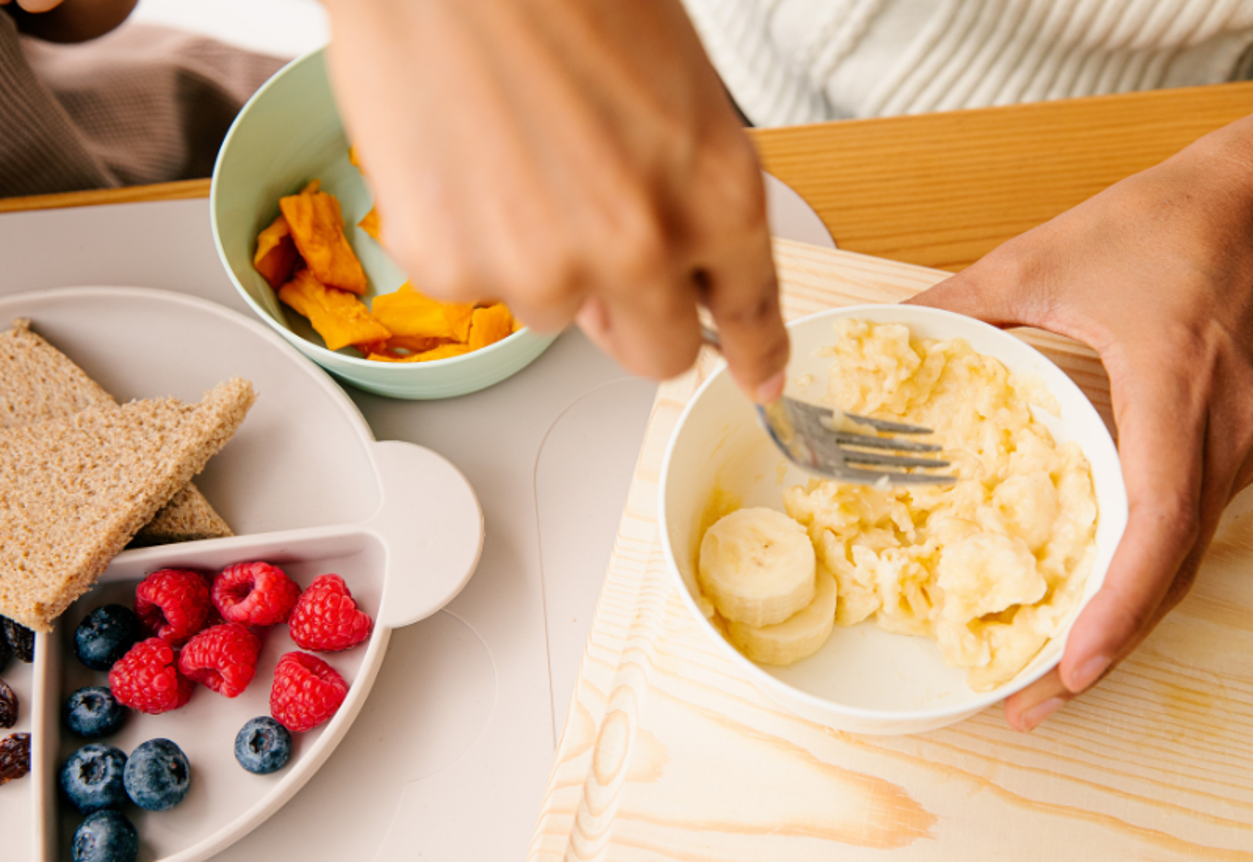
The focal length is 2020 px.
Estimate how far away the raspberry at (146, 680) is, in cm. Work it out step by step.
Edge pixels: (110, 687), (178, 653)
Actual size ≈ 2.2 cm
Apparent size = √((178 - 110)² + (687 - 653)²) = 76 px
Distance = focal length · actual size / apparent size = 2020 · 2.2 / 76 = 58.5 cm
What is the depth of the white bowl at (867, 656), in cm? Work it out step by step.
Edge pixels: (658, 519), (1128, 519)
Actual size ≈ 12.7 cm
Apparent size = 1128 - 658 = 470 px
Distance = focal length · actual size / apparent size = 2020 · 12.7 / 470 = 54.6 cm
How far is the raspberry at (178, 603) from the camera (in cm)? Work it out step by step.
Edge pixels: (134, 605), (212, 605)
Actual size ≈ 2.3 cm
Apparent size = 212 - 134 = 78 px
Distance = focal length · actual size / apparent size = 2020 · 2.3 / 78 = 59.6 cm
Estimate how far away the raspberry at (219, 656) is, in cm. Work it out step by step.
Edge pixels: (178, 661), (257, 661)
Actual size ≈ 2.3 cm
Apparent size = 257 - 178 = 79 px
Distance = focal length · actual size / apparent size = 2020 · 2.3 / 79 = 58.8 cm
